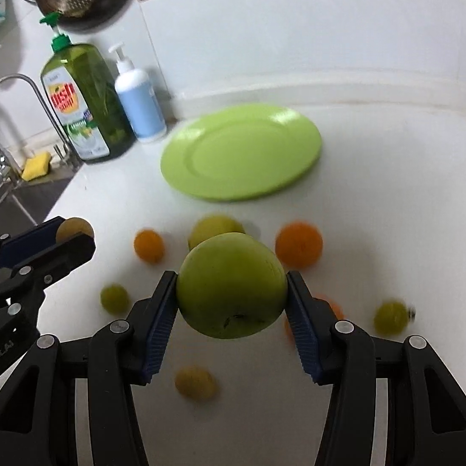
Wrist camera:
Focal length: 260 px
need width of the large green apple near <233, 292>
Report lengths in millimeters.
Around 47 millimeters
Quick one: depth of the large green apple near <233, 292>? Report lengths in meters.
Around 0.096 meters
